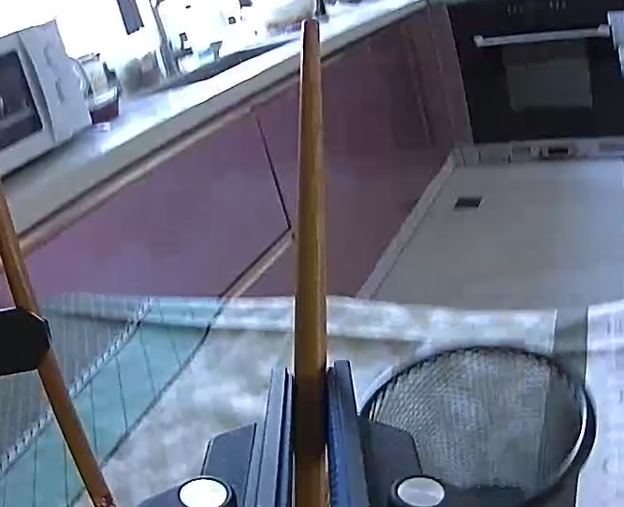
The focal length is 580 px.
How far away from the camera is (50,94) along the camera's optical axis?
0.97m

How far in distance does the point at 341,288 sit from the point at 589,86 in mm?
1399

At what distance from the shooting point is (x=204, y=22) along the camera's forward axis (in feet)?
5.96

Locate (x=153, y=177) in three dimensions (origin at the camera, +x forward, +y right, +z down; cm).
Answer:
(97.4, -27.6, -13.3)

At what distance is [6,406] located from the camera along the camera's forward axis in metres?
0.45

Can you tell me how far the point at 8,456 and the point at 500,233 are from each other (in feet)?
5.96

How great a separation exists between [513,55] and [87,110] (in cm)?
176.4

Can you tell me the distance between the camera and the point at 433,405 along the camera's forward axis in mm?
331

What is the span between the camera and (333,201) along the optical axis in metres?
1.55

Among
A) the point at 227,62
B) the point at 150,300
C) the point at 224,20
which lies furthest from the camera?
the point at 224,20

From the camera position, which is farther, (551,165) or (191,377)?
(551,165)

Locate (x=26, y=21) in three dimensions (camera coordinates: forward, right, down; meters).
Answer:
(1.424, -0.828, -0.670)

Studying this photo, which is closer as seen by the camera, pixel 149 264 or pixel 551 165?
pixel 149 264

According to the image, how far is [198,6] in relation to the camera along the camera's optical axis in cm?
176.5

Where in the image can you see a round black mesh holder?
(488,420)

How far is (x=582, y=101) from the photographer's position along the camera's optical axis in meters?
2.14

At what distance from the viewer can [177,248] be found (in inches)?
40.52

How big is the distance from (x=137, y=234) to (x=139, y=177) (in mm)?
98
